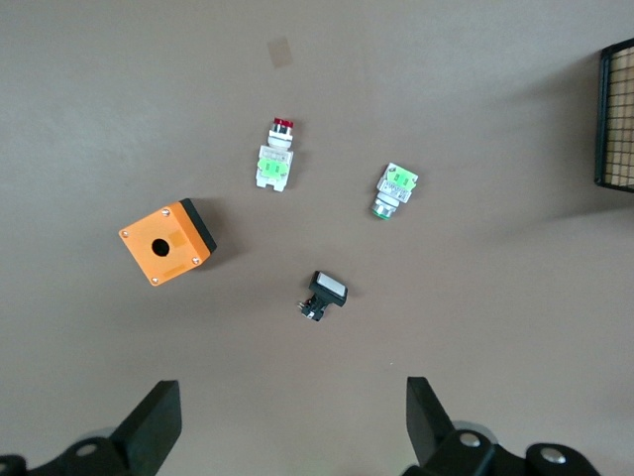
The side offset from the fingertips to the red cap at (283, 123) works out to 32 millimetres to the left.
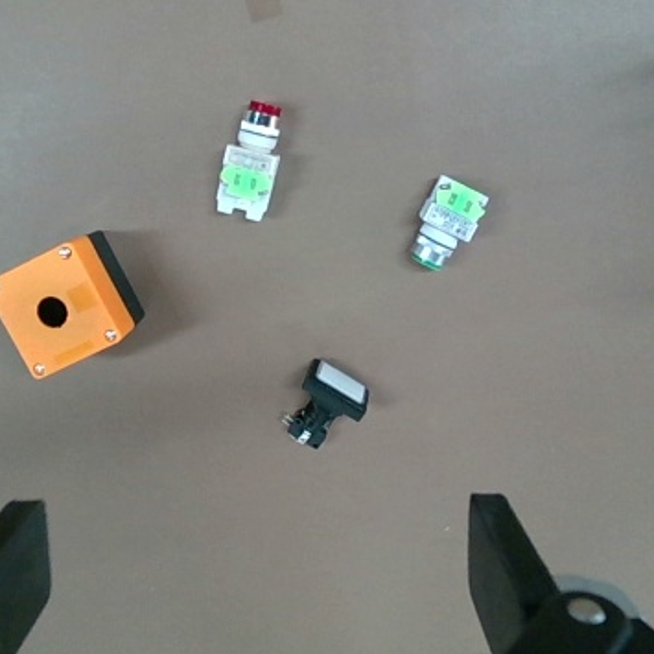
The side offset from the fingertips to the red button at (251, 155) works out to 30 millimetres to the left.
